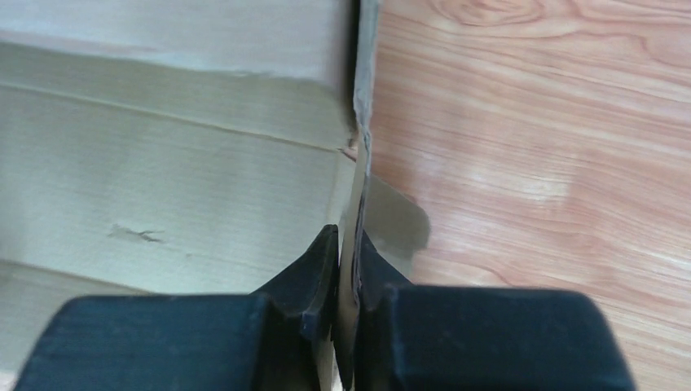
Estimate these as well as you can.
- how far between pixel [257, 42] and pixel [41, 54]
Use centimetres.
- 10.5 cm
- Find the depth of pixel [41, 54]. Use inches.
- 6.4 in
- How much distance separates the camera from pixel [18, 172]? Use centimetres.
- 17.6 cm
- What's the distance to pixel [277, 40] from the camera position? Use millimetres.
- 150 mm
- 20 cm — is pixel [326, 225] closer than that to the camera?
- yes
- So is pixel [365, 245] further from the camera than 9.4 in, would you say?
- no
